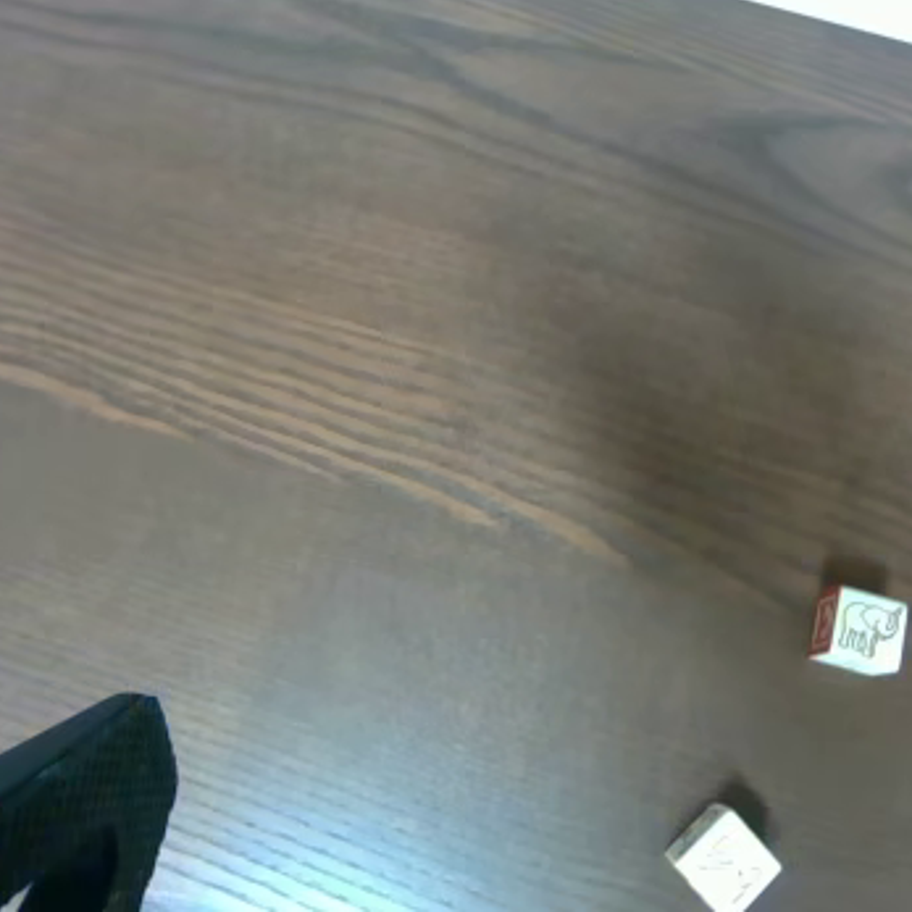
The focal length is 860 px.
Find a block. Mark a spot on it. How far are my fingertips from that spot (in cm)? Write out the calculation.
Where the fingertips would meet: at (546, 742), depth ≈ 9.5 cm
Block: at (860, 621), depth ≈ 36.4 cm
Ahead = object depth − fingertip depth = 36.4 − 9.5 = 26.9 cm
Right of the fingertips ≈ 13.2 cm
Down from the fingertips ≈ 4.4 cm
Distance = √(ahead² + right² + down²) = √(26.9² + 13.2² + 4.4²) = 30.3 cm
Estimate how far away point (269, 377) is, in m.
0.415
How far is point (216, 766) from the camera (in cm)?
35.9
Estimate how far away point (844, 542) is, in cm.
40.6
